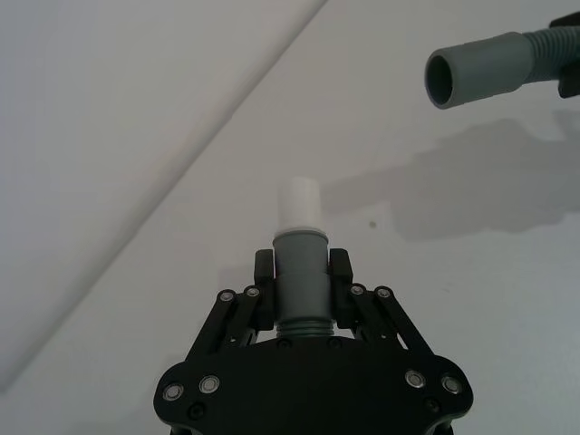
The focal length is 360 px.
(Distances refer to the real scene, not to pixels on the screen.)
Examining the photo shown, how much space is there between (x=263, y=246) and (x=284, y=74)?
0.146 meters

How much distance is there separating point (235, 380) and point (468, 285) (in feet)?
0.459

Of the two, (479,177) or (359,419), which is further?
(479,177)

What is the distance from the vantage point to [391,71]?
273 mm

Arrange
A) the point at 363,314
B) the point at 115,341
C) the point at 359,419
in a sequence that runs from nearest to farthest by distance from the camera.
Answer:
the point at 359,419
the point at 363,314
the point at 115,341

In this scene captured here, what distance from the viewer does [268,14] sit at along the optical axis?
1.003 ft

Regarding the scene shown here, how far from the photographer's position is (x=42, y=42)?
0.177m

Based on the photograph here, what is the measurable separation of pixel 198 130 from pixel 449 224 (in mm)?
171

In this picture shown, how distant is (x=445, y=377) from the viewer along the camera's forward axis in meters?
0.093

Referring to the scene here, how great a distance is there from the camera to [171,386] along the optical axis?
9.0 centimetres

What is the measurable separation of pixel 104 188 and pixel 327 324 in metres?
0.161

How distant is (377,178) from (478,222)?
62mm

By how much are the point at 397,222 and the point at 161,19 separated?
0.632ft

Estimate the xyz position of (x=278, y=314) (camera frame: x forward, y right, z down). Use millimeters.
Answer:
(136, -4, 36)

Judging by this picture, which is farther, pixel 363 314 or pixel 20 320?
pixel 20 320

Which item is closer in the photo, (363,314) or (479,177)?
(363,314)

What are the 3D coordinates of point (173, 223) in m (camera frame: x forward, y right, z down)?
(0.205, -0.066, 0.003)

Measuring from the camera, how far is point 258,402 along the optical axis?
3.37 inches

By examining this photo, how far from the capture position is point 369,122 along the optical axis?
24.5 cm

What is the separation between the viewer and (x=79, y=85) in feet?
0.639

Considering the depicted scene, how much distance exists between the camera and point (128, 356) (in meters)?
0.167

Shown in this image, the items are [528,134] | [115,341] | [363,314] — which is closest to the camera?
[363,314]

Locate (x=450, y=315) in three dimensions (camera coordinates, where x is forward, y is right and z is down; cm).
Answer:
(17.5, 8.0, 4.8)
